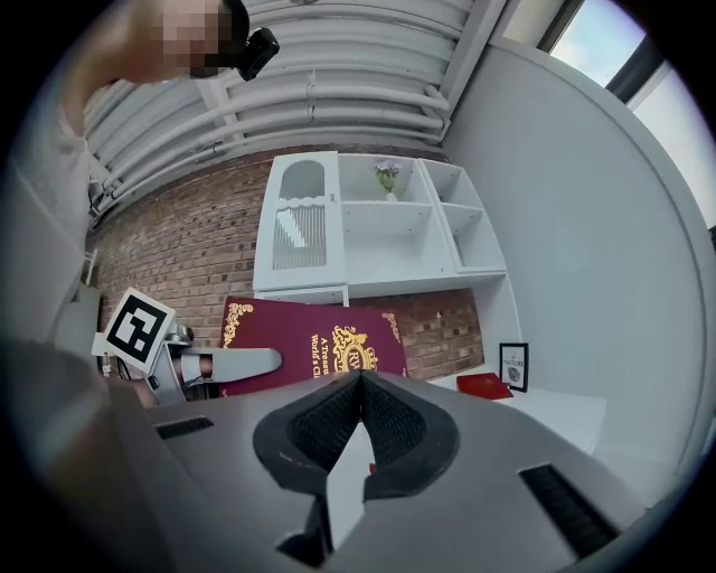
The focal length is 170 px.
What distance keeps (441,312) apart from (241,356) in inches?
35.18

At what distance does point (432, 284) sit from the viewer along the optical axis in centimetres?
66.0

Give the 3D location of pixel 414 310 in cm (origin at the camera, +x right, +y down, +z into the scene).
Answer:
(27.0, 12.4, 83.6)

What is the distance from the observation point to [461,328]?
0.836m

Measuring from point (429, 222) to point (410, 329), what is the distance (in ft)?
1.691

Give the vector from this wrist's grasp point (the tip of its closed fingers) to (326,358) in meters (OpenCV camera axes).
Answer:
(-0.039, 0.041, 0.102)

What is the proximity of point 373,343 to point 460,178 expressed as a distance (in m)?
1.037

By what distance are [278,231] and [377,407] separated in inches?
23.94

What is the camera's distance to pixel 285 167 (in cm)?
62.2

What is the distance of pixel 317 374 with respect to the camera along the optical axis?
193 millimetres

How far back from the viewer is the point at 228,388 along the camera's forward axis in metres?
0.133

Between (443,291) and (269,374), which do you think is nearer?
(269,374)

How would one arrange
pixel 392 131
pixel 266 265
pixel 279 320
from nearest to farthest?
1. pixel 279 320
2. pixel 266 265
3. pixel 392 131

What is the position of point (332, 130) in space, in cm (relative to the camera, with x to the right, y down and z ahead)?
(-21.9, -118.9, 101.3)

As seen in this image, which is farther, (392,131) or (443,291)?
(392,131)

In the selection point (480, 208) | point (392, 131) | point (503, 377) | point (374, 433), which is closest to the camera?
point (374, 433)

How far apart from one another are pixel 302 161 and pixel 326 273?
56.0cm

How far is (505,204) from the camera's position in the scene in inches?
27.18

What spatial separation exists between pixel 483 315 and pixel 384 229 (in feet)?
2.206

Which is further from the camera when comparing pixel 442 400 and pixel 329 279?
pixel 329 279

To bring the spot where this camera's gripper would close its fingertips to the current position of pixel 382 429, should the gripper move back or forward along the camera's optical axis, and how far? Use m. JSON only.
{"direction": "back", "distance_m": 0.028}

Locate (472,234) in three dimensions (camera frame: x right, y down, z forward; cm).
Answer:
(57.1, -26.6, 76.0)

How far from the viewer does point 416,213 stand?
696 mm

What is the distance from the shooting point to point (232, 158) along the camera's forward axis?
1.022 meters

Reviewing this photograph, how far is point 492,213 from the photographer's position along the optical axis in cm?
76.8

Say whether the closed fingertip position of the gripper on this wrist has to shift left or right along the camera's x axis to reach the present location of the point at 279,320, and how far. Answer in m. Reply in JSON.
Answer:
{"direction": "left", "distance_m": 0.095}

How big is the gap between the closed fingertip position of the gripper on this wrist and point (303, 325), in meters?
0.124
